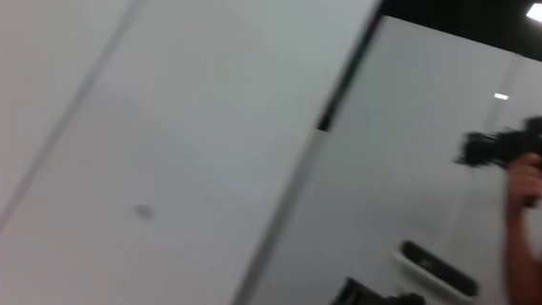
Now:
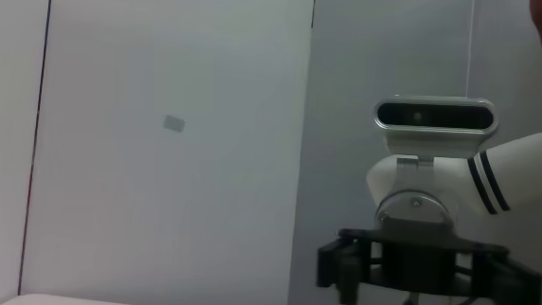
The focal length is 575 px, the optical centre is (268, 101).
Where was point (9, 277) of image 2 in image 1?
out of view
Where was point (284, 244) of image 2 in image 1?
out of view
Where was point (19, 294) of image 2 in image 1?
out of view
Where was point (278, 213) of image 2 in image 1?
out of view
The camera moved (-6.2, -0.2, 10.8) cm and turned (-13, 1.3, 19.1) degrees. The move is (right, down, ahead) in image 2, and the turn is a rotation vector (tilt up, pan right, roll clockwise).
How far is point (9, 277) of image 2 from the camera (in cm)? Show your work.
Same point in image 1: out of view, so can't triangulate
Depth by eye ~ 82.5 cm
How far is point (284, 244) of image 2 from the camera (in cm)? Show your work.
Same point in image 1: out of view, so can't triangulate
Depth by eye ~ 89.9 cm
